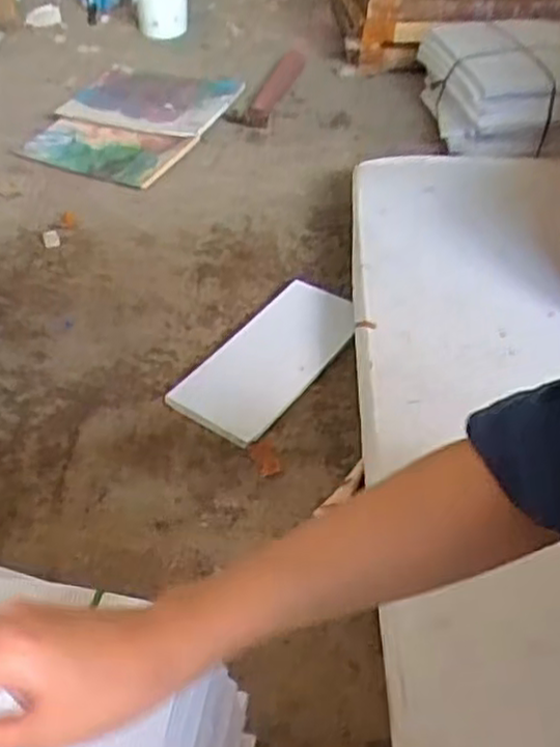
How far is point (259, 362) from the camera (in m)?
0.883
